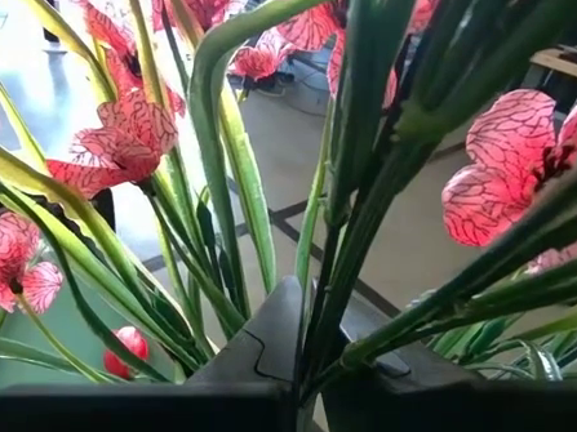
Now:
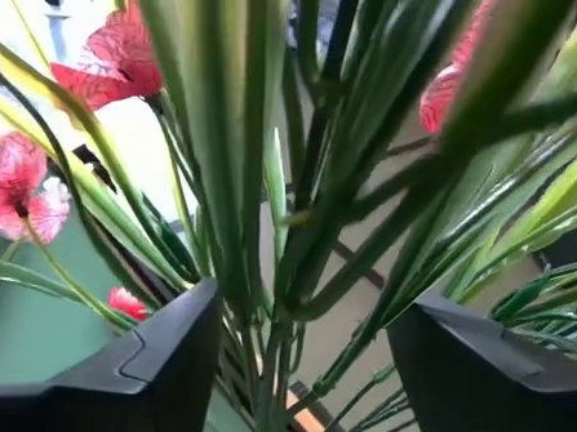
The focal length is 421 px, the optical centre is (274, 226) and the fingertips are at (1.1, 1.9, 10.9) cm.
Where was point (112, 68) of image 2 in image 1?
[105, 160]
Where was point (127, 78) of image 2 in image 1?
[119, 166]
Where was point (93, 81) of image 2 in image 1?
[87, 173]
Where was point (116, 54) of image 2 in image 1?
[109, 148]
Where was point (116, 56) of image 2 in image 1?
[109, 149]
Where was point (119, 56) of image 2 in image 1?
[111, 149]
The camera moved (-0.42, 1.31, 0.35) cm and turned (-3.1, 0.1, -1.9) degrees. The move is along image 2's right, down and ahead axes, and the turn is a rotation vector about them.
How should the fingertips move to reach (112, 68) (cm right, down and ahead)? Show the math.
Same point in image 1: (105, 160)
Lens distortion: small
Without the rotation = (105, 160) rotated by (3.1, -0.1, 1.9) degrees = (105, 131)
Shift in y = 131 - 68 = 63 px
Pixels from centre = 131 - 226 = -95 px
Depth = (focal length * move down - pixels from centre * move ahead) / shift = (421 * 1.31 - (-95) * 0.35) / 63 = (551.51 - (-33.25)) / 63 = 584.76 / 63 = 9.3 cm
Right of the camera = (x - centre x) * depth / focal length = (112 - 274) * 9.3 / 421 = -3.6 cm
Down from the camera = (y - centre y) * depth / focal length = (68 - 226) * 9.3 / 421 = -3.5 cm
Offset = (right, down, depth) - fingertips = (-3.6, -3.5, 9.3) - (1.1, 1.9, 10.9) = (-4.7, -5.4, -1.6) cm
Between the fingers? no
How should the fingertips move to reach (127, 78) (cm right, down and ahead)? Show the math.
Same point in image 1: (119, 166)
Lens distortion: small
Without the rotation = (119, 166) rotated by (3.1, -0.1, 1.9) degrees = (119, 137)
Shift in y = 137 - 78 = 59 px
Pixels from centre = 137 - 226 = -89 px
Depth = (focal length * move down - pixels from centre * move ahead) / shift = (421 * 1.31 - (-89) * 0.35) / 59 = (551.51 - (-31.15)) / 59 = 582.66 / 59 = 9.9 cm
Right of the camera = (x - centre x) * depth / focal length = (127 - 274) * 9.9 / 421 = -3.5 cm
Down from the camera = (y - centre y) * depth / focal length = (78 - 226) * 9.9 / 421 = -3.5 cm
Offset = (right, down, depth) - fingertips = (-3.5, -3.5, 9.9) - (1.1, 1.9, 10.9) = (-4.6, -5.4, -1.0) cm
Between the fingers? no
